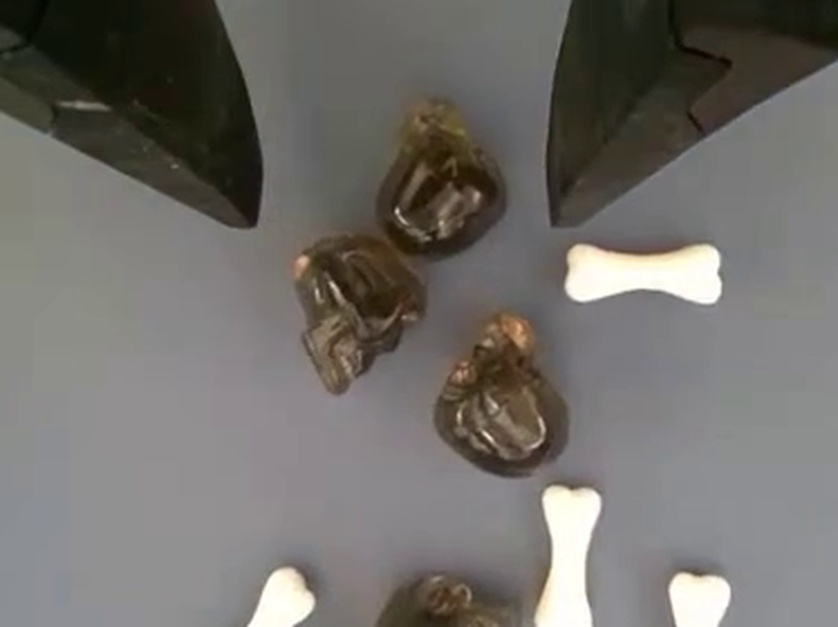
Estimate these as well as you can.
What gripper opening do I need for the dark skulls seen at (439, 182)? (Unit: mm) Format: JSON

{"result_mm": 19}

